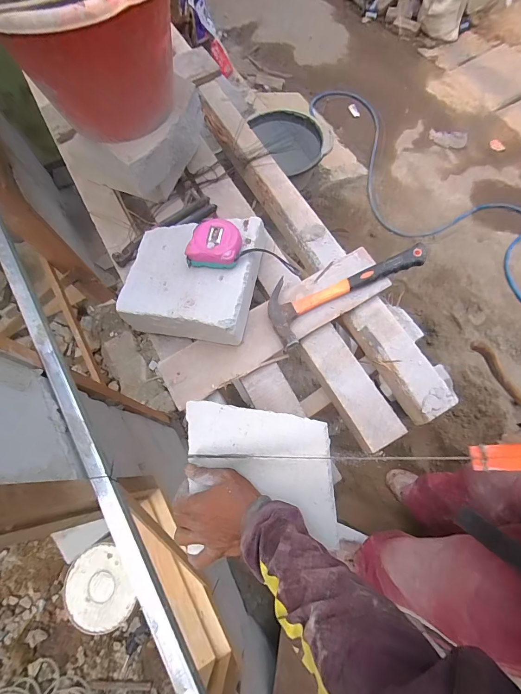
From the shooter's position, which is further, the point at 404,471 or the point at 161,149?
the point at 404,471

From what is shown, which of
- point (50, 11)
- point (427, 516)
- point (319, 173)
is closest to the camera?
point (50, 11)

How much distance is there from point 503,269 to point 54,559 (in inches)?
119.49

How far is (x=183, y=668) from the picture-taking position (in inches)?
21.60

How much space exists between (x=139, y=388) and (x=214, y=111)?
1422 millimetres

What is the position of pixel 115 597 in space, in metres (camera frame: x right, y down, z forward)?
(-0.511, 0.886, 1.198)

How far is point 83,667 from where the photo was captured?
4.803ft

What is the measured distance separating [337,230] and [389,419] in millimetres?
2062

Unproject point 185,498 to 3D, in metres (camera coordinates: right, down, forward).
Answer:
(-0.096, 0.193, 0.434)

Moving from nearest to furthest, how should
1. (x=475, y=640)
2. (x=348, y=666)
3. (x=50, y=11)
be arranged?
(x=348, y=666)
(x=50, y=11)
(x=475, y=640)

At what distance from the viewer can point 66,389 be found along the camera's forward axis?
0.694m

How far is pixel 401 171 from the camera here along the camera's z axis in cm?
249.4

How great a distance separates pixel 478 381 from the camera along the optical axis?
1.411 metres

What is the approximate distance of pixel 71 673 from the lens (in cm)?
146.3

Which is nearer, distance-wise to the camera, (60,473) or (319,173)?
(60,473)

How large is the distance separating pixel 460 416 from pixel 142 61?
4.429ft

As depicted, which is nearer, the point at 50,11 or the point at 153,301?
the point at 50,11

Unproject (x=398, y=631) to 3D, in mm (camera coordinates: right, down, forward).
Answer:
(103, 211, 252)

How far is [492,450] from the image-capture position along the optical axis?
0.994ft

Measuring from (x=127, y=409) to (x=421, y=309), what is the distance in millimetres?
1631

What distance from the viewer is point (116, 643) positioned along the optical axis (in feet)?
4.916

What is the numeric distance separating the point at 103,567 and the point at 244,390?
112.8 cm

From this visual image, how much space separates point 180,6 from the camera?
1.909m
